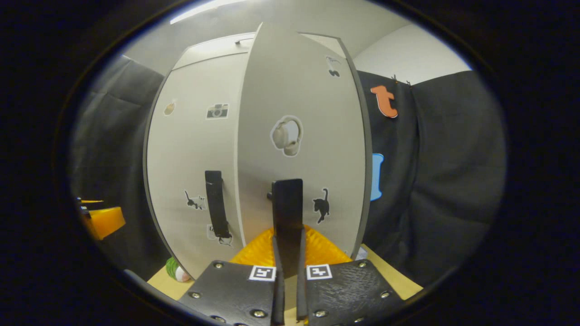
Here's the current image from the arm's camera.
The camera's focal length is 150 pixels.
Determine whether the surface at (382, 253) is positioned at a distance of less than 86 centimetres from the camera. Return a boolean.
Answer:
true
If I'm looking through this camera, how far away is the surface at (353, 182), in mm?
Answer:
about 152 millimetres
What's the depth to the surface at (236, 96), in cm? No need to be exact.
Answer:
about 13 centimetres
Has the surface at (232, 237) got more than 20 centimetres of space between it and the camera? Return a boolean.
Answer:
false
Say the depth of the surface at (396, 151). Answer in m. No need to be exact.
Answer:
about 0.40 metres
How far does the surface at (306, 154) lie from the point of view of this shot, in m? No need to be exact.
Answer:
about 0.14 metres
